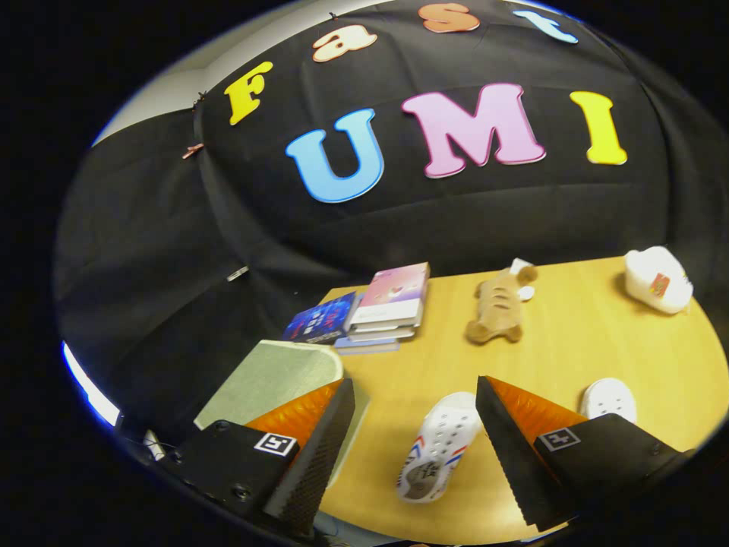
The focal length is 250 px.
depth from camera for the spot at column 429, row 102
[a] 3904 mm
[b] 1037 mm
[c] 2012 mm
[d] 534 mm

d

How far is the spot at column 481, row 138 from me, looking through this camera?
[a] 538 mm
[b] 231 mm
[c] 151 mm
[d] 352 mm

a

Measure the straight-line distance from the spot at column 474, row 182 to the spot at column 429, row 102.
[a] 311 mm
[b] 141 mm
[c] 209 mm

a

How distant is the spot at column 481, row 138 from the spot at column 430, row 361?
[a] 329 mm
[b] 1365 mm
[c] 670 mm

c

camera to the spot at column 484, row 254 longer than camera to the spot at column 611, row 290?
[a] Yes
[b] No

a

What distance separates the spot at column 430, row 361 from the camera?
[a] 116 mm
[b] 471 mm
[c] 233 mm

b

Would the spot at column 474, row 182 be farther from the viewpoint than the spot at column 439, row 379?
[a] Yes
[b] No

a

